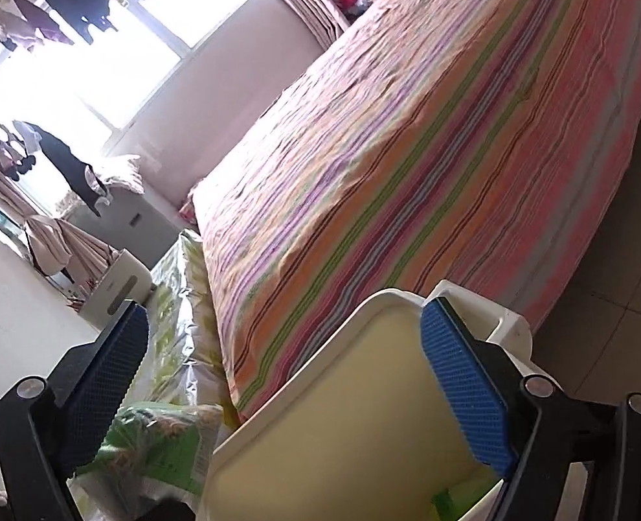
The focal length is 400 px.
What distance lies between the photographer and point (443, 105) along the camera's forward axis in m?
0.411

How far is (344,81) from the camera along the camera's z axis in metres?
0.802

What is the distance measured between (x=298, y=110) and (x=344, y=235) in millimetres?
687

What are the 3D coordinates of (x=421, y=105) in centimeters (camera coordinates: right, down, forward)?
(11.8, -17.2, 42.0)

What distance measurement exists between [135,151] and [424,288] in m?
2.609

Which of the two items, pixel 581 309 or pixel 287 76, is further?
pixel 287 76

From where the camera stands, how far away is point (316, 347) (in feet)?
1.310

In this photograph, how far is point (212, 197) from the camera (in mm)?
1123

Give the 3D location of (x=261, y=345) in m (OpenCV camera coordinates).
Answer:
(-0.058, 0.086, 0.393)

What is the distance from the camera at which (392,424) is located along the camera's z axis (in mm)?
261

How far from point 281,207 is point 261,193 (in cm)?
15.6

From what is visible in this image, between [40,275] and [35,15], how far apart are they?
4.898 feet

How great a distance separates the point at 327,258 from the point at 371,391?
170mm

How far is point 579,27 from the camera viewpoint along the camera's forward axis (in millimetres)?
438

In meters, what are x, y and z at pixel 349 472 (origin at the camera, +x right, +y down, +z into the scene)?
(0.023, 0.153, 0.259)

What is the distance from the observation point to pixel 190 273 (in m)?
0.762

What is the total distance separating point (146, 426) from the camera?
146 mm

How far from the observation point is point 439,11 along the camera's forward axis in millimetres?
610

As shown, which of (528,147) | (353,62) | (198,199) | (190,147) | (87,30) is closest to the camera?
(528,147)

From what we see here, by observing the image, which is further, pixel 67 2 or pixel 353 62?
pixel 67 2

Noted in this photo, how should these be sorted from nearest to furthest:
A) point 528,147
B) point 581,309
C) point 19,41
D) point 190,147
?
point 528,147
point 581,309
point 19,41
point 190,147

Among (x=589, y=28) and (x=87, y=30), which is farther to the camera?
(x=87, y=30)

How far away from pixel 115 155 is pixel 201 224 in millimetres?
1904
